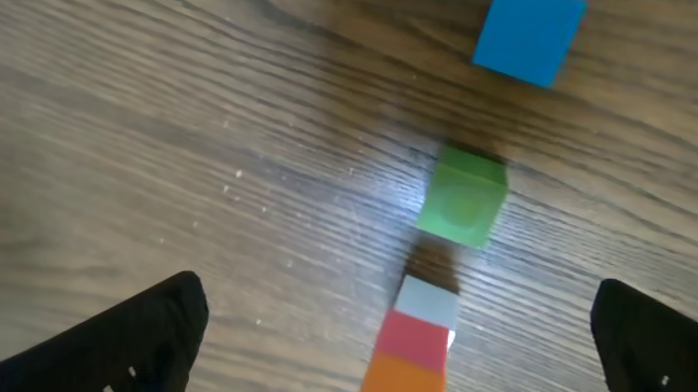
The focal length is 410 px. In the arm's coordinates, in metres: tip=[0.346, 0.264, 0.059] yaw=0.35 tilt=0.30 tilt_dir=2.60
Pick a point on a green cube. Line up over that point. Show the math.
Green cube: at (468, 188)
Going straight down, the gripper lands at: (424, 224)
Offset right in the picture ≈ 0.014 m
Offset up in the picture ≈ 0.015 m
Picture right, in the arm's axes = (cos(yaw), sin(yaw)) = (cos(0.35), sin(0.35)) = (0.939, 0.343)
Picture up, in the arm's axes = (-sin(yaw), cos(yaw)) = (-0.343, 0.939)
Move = offset right × picture right + offset up × picture up = 0.014 × (0.939, 0.343) + 0.015 × (-0.343, 0.939) = (0.008, 0.019) m
New position = tip + move = (0.346, 0.264) + (0.008, 0.019) = (0.354, 0.283) m
Length of the move = √(0.008² + 0.019²) = 0.021 m
Lined up already (within 0.02 m)? 0.021 ≥ 0.02, so no
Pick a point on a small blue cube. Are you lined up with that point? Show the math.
Small blue cube: at (535, 14)
Going straight down, the gripper lands at: (424, 224)
Offset right in the picture ≈ 0.030 m
Offset up in the picture ≈ 0.071 m
Picture right, in the arm's axes = (cos(yaw), sin(yaw)) = (cos(0.35), sin(0.35)) = (0.939, 0.343)
Picture up, in the arm's axes = (-sin(yaw), cos(yaw)) = (-0.343, 0.939)
Move = offset right × picture right + offset up × picture up = 0.030 × (0.939, 0.343) + 0.071 × (-0.343, 0.939) = (0.004, 0.077) m
New position = tip + move = (0.346, 0.264) + (0.004, 0.077) = (0.350, 0.341) m
Length of the move = √(0.004² + 0.077²) = 0.077 m
Lined up (within 0.02 m)? 0.077 ≥ 0.02, so no
